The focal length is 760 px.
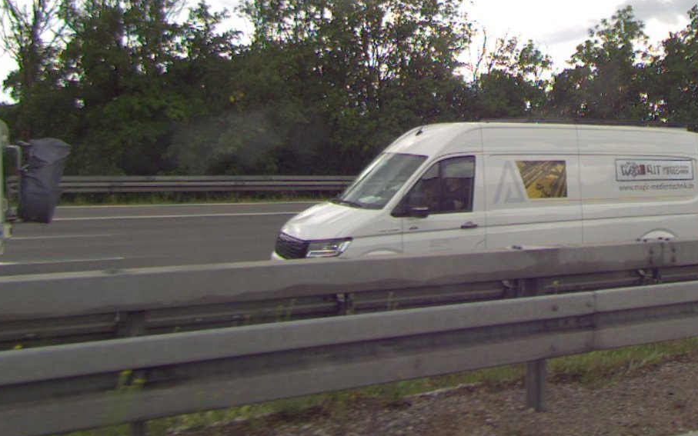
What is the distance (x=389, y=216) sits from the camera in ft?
31.2

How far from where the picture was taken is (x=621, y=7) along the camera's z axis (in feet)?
171

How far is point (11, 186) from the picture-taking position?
1195cm

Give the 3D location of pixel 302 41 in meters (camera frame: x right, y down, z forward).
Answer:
(-3.47, -12.92, 58.04)

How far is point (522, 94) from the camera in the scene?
183ft

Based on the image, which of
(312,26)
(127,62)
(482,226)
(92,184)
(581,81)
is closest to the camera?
(482,226)

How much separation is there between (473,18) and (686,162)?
5263 centimetres

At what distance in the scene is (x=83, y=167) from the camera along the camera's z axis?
12.5 meters

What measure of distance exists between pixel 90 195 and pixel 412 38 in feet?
148

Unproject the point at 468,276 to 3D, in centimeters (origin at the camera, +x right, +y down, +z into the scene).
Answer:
(62, 29, 393)

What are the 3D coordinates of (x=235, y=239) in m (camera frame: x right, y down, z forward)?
(-2.36, 0.41, 17.30)

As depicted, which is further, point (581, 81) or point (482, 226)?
point (581, 81)

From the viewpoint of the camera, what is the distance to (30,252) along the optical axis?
12154mm

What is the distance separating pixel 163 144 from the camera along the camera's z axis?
52446 mm

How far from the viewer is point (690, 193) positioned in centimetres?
1125

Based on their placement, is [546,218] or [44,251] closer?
[546,218]

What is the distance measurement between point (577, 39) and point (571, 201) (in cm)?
4970

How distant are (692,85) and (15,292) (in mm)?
46205

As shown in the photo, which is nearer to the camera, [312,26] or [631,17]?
[631,17]

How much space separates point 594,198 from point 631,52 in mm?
49104

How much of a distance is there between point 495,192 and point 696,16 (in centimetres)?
4494

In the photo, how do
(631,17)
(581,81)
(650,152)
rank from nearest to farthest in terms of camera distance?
1. (650,152)
2. (631,17)
3. (581,81)

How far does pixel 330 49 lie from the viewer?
184 feet
